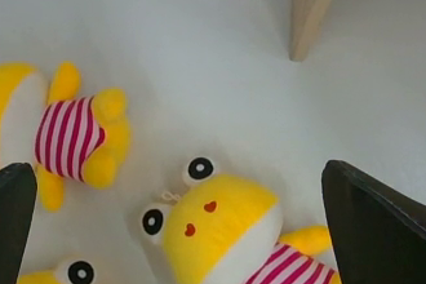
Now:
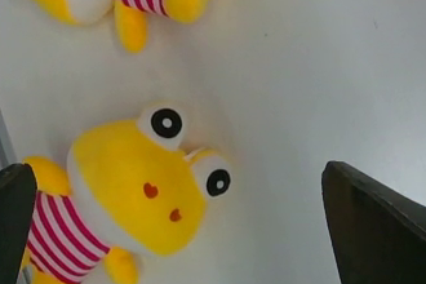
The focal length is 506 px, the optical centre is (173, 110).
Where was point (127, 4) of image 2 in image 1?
[49, 171]
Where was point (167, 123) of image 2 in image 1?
[81, 273]
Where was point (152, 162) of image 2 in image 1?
out of view
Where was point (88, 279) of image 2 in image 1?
out of view
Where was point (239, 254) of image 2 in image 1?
out of view
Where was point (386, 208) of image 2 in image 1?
on the gripper
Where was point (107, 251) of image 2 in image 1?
out of view
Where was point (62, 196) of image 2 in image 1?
out of view
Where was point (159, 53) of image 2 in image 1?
[71, 211]
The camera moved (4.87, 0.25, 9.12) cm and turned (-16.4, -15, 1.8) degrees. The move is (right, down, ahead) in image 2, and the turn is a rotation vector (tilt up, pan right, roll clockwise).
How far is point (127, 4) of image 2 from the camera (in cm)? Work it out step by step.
Same point in image 1: (49, 171)
Lens distortion: small
Corrected for the turn = (49, 171) rotated by (16.4, 15, -1.8) degrees = (184, 26)
Shift in x = 184 - 127 = 57 px
Pixels from centre = 184 - 173 = 11 px
Depth = (focal length · move right - pixels from centre · move ahead) / shift = (506 · 4.87 - 11 · 9.12) / 57 = (2464.22 - 100.32) / 57 = 2363.9 / 57 = 41.5 cm
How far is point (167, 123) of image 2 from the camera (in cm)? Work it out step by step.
Same point in image 1: (81, 273)
Lens distortion: small
Corrected for the turn = (81, 273) rotated by (16.4, 15, -1.8) degrees = (219, 122)
Shift in x = 219 - 167 = 52 px
Pixels from centre = 219 - 173 = 46 px
Depth = (focal length · move right - pixels from centre · move ahead) / shift = (506 · 4.87 - 46 · 9.12) / 52 = (2464.22 - 419.52) / 52 = 2044.7 / 52 = 39.3 cm
